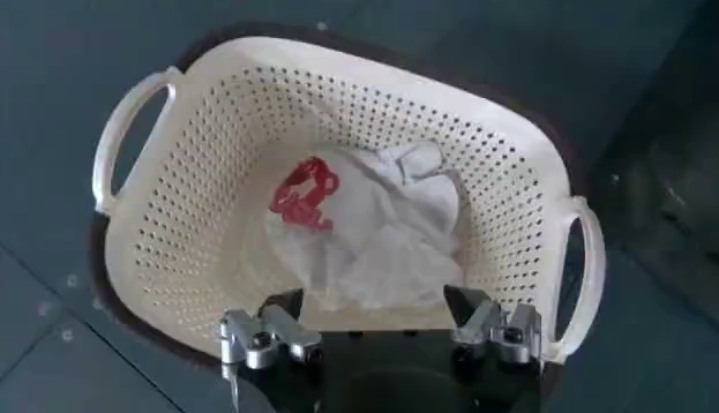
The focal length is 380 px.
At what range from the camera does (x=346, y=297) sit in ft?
1.550

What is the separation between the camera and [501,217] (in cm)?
44.1

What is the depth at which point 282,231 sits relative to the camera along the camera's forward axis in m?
0.500

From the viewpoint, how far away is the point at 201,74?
385mm

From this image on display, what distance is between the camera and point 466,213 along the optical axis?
489 millimetres

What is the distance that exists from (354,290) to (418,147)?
192 millimetres

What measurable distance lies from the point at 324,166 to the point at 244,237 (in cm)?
14.4

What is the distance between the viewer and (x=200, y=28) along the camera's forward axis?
59.6cm

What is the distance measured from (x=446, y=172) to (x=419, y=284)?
14.3cm

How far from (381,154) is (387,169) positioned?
21mm

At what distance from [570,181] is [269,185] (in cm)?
35.9

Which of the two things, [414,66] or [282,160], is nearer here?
[414,66]

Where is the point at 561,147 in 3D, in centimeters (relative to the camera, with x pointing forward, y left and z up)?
(36.3, -19.3, 5.7)

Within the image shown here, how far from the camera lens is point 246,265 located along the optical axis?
19.80 inches

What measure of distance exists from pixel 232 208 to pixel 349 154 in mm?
168

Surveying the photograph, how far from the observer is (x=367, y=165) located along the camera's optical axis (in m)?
0.501

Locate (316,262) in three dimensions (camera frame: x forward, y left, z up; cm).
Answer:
(48.6, 5.5, -7.1)

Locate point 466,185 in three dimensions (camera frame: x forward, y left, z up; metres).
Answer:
(0.473, -0.133, 0.026)

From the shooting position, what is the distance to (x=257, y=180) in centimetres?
51.6
